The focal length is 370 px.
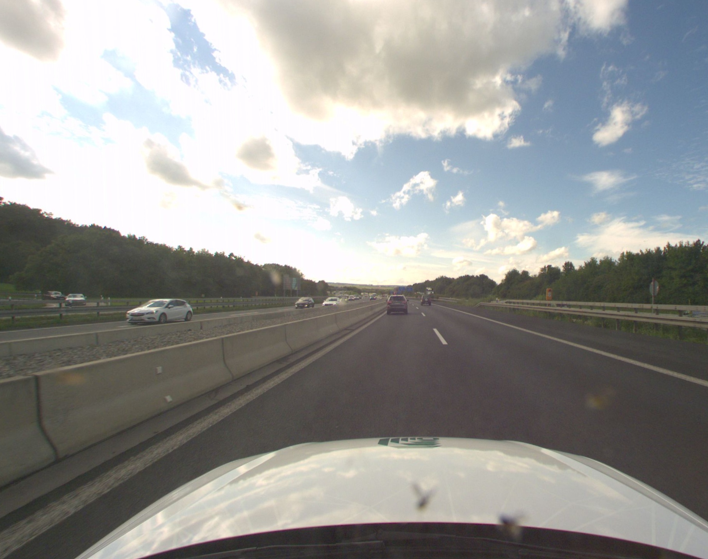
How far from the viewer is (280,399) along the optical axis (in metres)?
5.86

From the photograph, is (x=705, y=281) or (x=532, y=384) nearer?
(x=532, y=384)

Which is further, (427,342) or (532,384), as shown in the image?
(427,342)

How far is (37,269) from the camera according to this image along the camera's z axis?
279 feet

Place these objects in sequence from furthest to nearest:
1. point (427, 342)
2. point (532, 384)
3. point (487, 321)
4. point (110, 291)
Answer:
point (110, 291) > point (487, 321) > point (427, 342) > point (532, 384)

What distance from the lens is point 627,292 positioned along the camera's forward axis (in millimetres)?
61836

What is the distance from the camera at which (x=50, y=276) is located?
81.9 m

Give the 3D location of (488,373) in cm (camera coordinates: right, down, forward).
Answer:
(267, 182, 694)

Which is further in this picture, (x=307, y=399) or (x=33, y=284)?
(x=33, y=284)

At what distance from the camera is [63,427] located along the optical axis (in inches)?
165

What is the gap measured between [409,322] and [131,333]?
15.6 meters

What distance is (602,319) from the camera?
1772cm

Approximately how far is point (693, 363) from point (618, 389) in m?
3.38

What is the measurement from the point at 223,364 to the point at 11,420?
12.2ft

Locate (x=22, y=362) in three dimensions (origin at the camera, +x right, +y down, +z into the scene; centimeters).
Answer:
(-447, 115, 577)

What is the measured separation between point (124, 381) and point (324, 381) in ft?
9.97

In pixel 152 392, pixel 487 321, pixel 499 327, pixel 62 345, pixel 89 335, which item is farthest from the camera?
pixel 487 321

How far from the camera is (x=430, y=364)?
808cm

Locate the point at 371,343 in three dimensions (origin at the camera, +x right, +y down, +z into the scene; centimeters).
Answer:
(68, 213, 1244)

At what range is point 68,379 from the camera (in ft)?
14.3

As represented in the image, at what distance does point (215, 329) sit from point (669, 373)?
35.4ft

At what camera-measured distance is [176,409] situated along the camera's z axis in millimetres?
5644

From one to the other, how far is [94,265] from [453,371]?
84815mm
